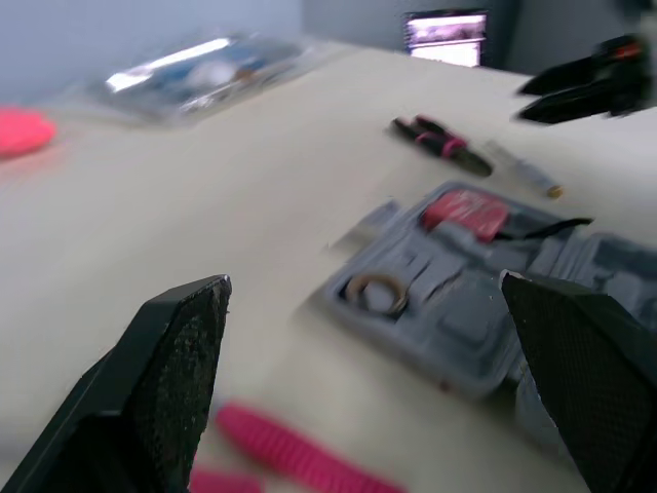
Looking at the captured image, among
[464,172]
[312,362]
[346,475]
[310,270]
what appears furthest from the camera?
[464,172]

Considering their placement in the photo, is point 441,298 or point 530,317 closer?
point 530,317

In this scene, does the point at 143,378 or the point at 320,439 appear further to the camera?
the point at 320,439

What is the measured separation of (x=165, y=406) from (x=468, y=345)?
7.85 inches

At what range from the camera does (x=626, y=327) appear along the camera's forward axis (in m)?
0.07

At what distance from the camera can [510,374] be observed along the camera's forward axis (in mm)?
207

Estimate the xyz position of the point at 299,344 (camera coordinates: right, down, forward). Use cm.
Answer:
(-2.0, 5.8, 24.1)

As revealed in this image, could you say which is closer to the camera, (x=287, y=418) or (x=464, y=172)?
(x=287, y=418)

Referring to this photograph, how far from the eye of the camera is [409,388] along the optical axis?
21.8cm

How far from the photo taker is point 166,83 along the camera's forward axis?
621 mm

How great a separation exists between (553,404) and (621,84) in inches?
12.15

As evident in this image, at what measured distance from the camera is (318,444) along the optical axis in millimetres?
188

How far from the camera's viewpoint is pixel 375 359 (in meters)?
0.23

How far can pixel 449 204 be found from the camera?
34.2 cm

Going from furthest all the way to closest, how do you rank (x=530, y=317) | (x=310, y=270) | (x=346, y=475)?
(x=310, y=270) → (x=346, y=475) → (x=530, y=317)

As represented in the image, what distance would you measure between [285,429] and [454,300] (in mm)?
134

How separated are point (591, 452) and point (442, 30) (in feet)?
3.76

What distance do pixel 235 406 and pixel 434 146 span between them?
14.19 inches

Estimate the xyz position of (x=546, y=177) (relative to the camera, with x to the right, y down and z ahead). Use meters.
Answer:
(0.216, -0.071, 0.411)

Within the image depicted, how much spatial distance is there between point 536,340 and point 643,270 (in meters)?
0.27

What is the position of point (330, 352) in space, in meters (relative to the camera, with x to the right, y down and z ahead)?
(-0.002, 0.062, 0.237)

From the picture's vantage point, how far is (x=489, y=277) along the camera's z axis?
0.926 feet

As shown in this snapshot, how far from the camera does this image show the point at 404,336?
0.778ft
